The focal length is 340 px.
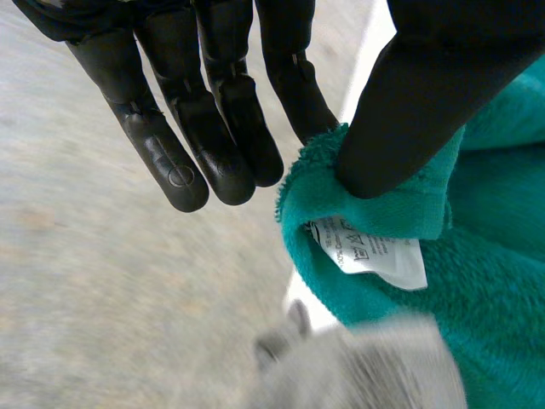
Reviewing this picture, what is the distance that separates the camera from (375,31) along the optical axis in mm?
649

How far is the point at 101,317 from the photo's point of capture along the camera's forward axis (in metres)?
0.485

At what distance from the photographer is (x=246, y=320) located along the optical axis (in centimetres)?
55.9

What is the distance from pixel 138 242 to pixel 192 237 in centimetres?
8.0

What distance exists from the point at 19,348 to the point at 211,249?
28.8 centimetres

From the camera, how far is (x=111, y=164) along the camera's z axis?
0.495 meters

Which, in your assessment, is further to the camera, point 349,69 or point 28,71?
point 349,69

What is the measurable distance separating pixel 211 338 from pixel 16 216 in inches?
13.09

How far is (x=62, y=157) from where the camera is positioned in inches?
18.63

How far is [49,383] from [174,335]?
0.172m

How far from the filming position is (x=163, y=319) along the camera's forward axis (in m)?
0.515

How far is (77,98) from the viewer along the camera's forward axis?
0.480m

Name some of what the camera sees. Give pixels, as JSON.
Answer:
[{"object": "white label", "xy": [375, 256]}]

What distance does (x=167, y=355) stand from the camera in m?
0.516

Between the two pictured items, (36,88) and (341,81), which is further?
(341,81)

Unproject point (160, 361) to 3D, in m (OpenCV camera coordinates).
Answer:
(-0.174, 0.238, 0.513)

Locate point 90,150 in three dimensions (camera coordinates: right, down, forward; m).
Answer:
(-0.267, -0.083, 0.486)
